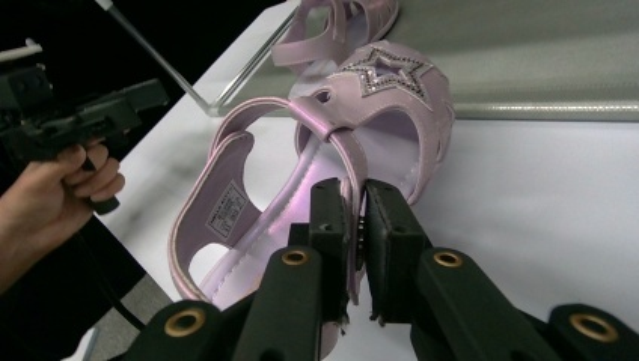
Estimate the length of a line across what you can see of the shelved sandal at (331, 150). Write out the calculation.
Real size ≈ 12.7 cm
Edges: (169, 241), (449, 85)
Apparent size = √((449 - 169)² + (241 - 85)²) = 321 px
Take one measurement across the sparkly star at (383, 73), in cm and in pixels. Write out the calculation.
Real size ≈ 3.2 cm
Edges: (343, 66), (419, 80)
Apparent size = √((419 - 343)² + (80 - 66)²) = 77 px
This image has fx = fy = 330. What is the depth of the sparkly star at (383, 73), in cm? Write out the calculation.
Distance from the camera = focal length · real size / apparent size = 330 · 3.2 / 77 = 13.7 cm
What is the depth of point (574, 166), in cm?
16.4
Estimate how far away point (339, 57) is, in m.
0.294
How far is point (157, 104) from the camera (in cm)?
33.1
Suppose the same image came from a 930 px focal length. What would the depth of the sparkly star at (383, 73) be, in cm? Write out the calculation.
Distance from the camera = focal length · real size / apparent size = 930 · 3.2 / 77 = 38.6 cm
